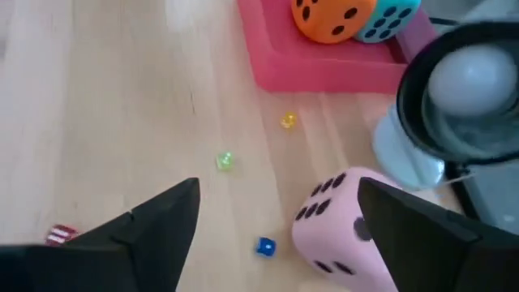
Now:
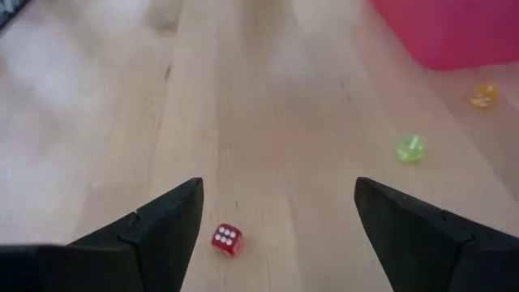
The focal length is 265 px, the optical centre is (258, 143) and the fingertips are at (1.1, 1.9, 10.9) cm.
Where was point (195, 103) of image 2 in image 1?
[36, 98]
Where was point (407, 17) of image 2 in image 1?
[254, 42]
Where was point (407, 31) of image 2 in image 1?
[253, 53]
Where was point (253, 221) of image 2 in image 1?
[90, 221]
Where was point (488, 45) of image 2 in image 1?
[298, 82]
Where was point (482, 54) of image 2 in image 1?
[295, 87]
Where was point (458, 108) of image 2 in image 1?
[270, 127]
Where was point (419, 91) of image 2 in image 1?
[248, 109]
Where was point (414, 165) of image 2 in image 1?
[226, 173]
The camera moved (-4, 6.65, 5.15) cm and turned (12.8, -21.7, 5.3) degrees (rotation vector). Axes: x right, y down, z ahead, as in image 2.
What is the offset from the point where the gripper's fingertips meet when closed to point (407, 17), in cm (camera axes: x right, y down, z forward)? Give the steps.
Same point in image 1: (254, 42)
Lens distortion: small
With the camera's turn undone = (254, 42) rotated by (-12.8, 21.7, -5.3) degrees = (349, 98)
Disparity in y = 98 - 17 = 81 px
Pixels from centre = 98 - 143 = -45 px
Depth = (focal length * move down - pixels from centre * move ahead) / disparity = (265 * 6.65 - (-45) * 5.15) / 81 = (1762.25 - (-231.75)) / 81 = 1994 / 81 = 24.6 cm
Right of the camera ≈ 14.0 cm
Down from the camera ≈ -11.9 cm
From the fingertips = (right, down, depth) - fingertips = (14.0, -11.9, 24.6) - (1.1, 1.9, 10.9) = (12.9, -13.8, 13.7) cm
Would the fingertips close on that exact spot? no
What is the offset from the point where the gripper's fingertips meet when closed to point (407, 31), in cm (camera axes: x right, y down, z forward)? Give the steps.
Same point in image 1: (253, 53)
Lens distortion: small
With the camera's turn undone = (253, 53) rotated by (-12.8, 21.7, -5.3) degrees = (350, 109)
Disparity in y = 109 - 31 = 78 px
Pixels from centre = 109 - 143 = -34 px
Depth = (focal length * move down - pixels from centre * move ahead) / disparity = (265 * 6.65 - (-34) * 5.15) / 78 = (1762.25 - (-175.1)) / 78 = 1937.35 / 78 = 24.8 cm
Right of the camera ≈ 14.1 cm
Down from the camera ≈ -10.7 cm
From the fingertips = (right, down, depth) - fingertips = (14.1, -10.7, 24.8) - (1.1, 1.9, 10.9) = (13.0, -12.6, 13.9) cm
Would the fingertips close on that exact spot? no
